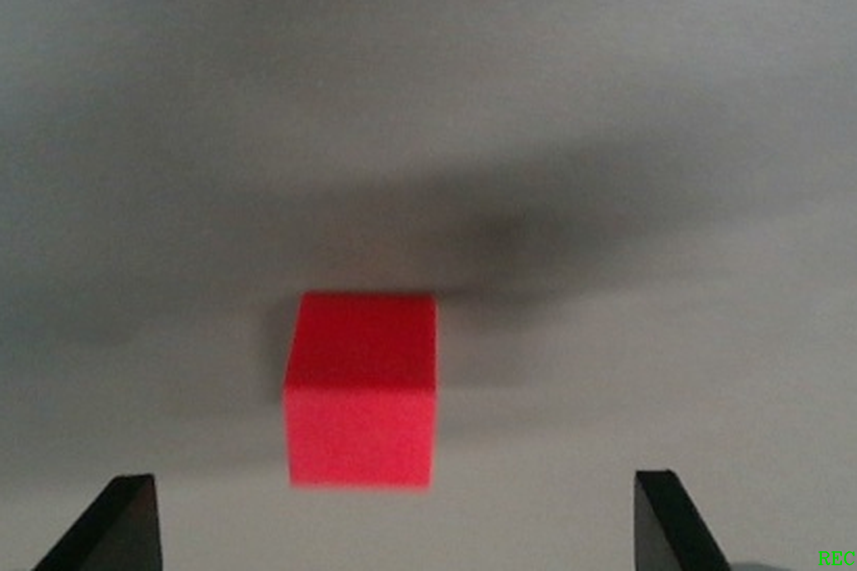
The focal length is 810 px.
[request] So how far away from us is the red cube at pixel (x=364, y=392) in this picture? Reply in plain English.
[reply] Close to 7.5 in.
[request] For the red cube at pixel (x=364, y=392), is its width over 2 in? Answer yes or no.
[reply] no
